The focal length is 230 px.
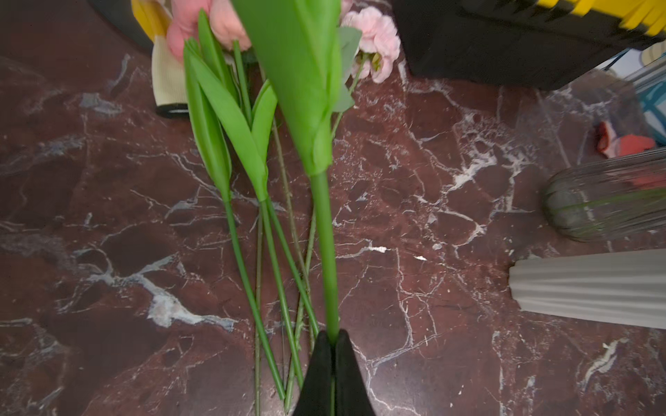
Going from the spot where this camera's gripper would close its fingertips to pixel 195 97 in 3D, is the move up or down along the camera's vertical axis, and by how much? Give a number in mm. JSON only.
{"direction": "up", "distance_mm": 127}

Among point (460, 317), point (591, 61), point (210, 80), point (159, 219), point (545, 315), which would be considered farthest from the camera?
point (591, 61)

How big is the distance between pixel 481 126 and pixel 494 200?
112 mm

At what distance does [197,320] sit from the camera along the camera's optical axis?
192 mm

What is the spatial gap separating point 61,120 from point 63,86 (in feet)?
0.106

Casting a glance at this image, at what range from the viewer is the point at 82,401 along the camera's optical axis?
0.161 metres

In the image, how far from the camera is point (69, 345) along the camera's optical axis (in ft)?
0.547

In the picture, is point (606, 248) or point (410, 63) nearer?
point (410, 63)

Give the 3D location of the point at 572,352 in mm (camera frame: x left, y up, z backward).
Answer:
(-308, -175, -299)

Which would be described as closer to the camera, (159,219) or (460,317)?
(159,219)

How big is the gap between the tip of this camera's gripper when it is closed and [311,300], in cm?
13.1

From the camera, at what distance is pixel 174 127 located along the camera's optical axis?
22.5 cm

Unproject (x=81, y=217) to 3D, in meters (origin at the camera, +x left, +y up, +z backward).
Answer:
(0.202, -0.008, -0.187)

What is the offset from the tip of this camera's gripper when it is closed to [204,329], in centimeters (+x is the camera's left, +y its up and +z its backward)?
(10.6, -4.4, -9.7)

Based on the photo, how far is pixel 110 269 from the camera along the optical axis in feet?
0.604

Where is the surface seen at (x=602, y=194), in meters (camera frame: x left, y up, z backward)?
(-0.341, 0.015, -0.294)

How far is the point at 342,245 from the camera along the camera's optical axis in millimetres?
244

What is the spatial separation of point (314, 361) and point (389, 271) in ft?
0.624

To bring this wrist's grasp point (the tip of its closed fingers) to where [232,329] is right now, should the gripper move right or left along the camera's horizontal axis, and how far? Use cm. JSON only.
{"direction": "left", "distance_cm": 8.5}

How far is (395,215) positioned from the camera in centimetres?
27.3

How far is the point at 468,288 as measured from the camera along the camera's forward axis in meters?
0.277

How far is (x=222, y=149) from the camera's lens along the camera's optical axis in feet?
0.636

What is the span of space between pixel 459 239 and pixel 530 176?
0.604 feet

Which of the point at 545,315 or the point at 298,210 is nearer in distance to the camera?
the point at 298,210

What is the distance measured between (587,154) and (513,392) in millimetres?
423

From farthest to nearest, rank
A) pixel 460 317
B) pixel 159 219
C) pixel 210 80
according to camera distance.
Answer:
pixel 460 317
pixel 159 219
pixel 210 80

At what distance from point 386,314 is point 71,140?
321 mm
